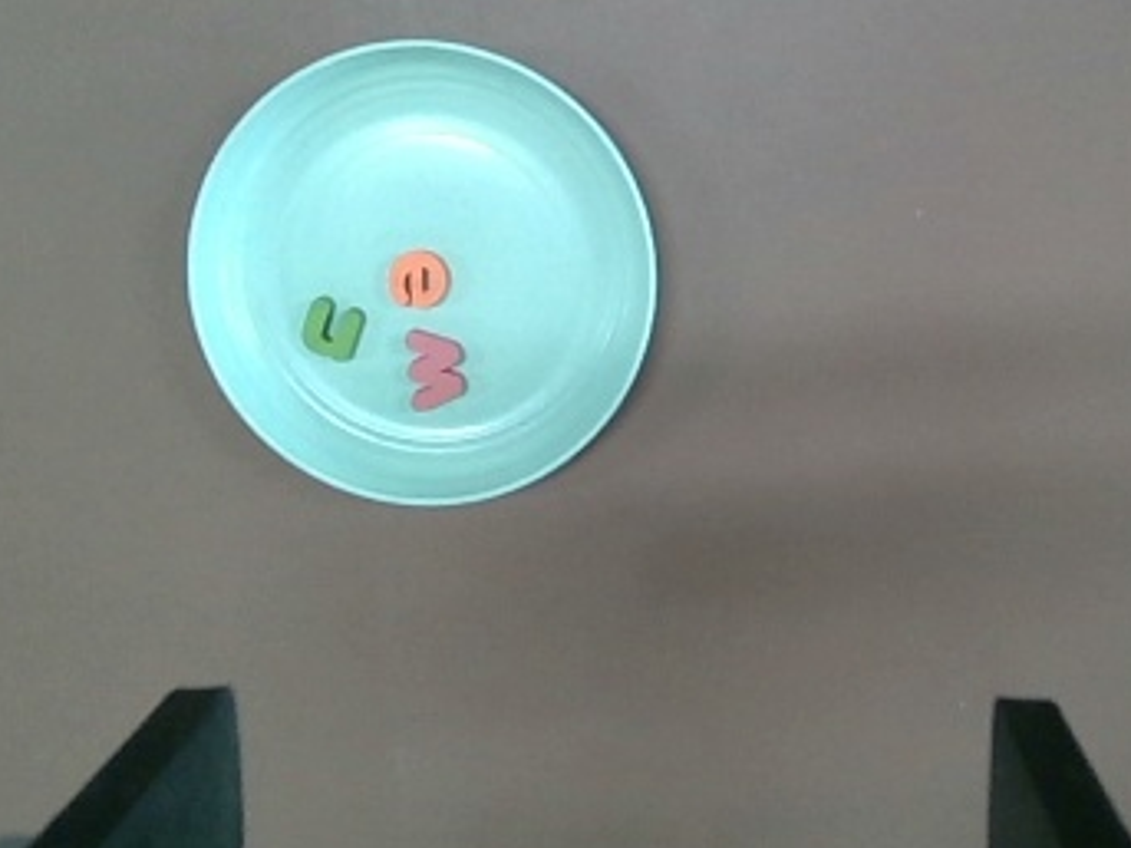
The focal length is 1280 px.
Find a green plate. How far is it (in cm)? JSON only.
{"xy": [476, 143], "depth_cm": 55.1}
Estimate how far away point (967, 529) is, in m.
0.567
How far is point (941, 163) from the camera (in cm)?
55.0
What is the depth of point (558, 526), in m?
0.573
